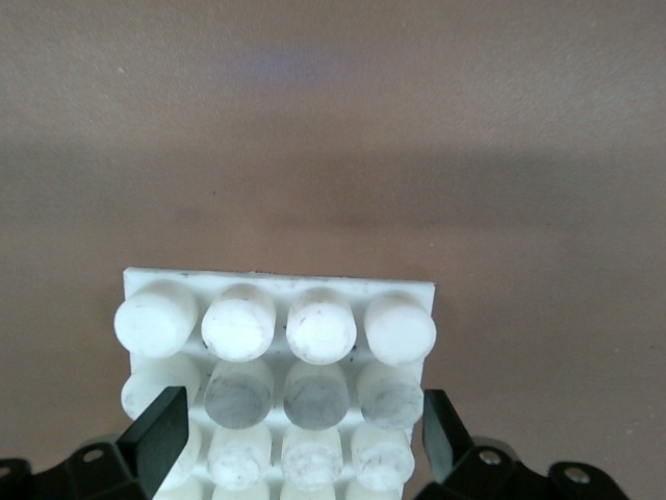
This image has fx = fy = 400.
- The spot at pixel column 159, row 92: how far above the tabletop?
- It's 0.0 cm up.
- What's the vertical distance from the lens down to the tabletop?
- It's 15.9 cm up.
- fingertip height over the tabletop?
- I'd estimate 1.8 cm.
